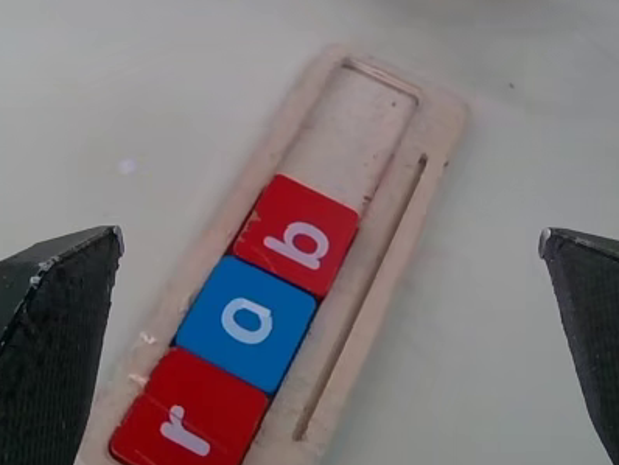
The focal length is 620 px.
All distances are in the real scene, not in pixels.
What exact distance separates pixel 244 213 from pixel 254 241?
0.01m

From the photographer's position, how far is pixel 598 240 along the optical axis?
0.09 m

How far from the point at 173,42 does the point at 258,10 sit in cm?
3.7

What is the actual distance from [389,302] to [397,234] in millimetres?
23

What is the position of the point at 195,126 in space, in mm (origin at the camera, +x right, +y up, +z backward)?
(-38, 35, -202)

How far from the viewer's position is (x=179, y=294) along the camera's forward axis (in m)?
0.18

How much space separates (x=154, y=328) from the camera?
0.17 meters

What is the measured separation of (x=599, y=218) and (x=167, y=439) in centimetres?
16.2

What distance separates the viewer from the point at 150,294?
0.576 feet

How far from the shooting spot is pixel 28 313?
0.07m

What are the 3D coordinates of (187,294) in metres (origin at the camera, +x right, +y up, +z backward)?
(-0.036, -0.018, -0.178)

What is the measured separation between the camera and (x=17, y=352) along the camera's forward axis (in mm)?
65

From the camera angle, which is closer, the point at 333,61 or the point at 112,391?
the point at 112,391

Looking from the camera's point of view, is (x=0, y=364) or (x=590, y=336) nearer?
(x=0, y=364)

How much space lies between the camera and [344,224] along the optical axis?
19.4 centimetres

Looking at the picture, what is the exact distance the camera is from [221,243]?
0.19 m

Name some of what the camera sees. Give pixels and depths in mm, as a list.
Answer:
- long pale wooden tray [363, 165]: 209 mm

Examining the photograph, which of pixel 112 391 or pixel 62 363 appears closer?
pixel 62 363
